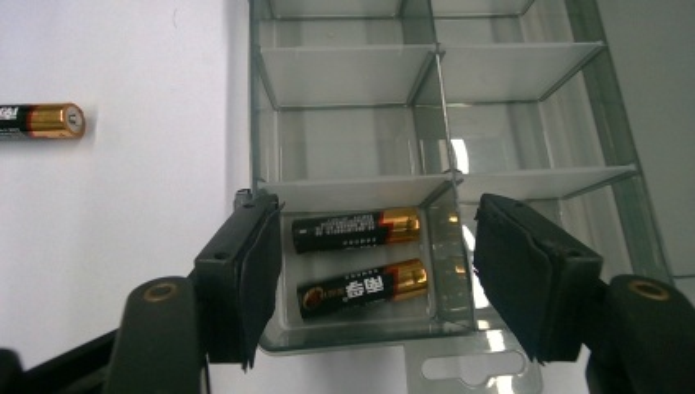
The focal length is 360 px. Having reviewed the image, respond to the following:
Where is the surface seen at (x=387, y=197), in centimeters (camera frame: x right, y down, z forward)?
(1.5, 0.0, 13.0)

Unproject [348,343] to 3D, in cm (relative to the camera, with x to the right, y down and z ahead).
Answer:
(0.0, 4.2, 10.3)

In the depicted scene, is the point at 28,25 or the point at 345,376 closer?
the point at 345,376

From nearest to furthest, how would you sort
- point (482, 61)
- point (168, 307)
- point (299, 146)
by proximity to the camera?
1. point (168, 307)
2. point (482, 61)
3. point (299, 146)

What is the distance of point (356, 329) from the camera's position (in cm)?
14.2

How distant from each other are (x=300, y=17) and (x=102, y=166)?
11.3cm

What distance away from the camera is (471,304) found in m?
0.108

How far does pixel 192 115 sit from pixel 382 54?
0.090 m

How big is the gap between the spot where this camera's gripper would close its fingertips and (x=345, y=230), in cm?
2.7

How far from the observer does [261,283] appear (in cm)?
7.6

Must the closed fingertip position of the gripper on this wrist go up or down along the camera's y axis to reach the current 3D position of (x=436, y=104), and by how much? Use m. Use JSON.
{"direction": "up", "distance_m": 0.040}

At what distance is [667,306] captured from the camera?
0.056m

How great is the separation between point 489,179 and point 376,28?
10.1 cm

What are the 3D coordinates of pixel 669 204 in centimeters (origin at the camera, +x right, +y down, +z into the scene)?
(14.8, 0.3, 16.3)

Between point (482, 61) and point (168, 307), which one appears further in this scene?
point (482, 61)

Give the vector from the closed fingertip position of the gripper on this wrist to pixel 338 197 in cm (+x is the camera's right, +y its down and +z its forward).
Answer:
(-1.2, -0.6, 1.4)

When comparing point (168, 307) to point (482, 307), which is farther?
point (482, 307)

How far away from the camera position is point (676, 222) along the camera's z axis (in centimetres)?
16.1

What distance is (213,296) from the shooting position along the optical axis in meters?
0.064

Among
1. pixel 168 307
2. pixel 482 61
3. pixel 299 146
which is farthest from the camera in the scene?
pixel 299 146

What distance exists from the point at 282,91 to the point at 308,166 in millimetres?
33

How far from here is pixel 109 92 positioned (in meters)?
0.161

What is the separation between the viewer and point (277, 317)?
0.465ft

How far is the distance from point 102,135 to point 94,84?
26 millimetres

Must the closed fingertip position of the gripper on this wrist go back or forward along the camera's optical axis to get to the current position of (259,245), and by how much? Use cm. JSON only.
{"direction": "back", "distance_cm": 3.6}

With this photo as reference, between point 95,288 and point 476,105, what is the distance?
0.181m

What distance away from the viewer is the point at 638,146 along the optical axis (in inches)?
6.65
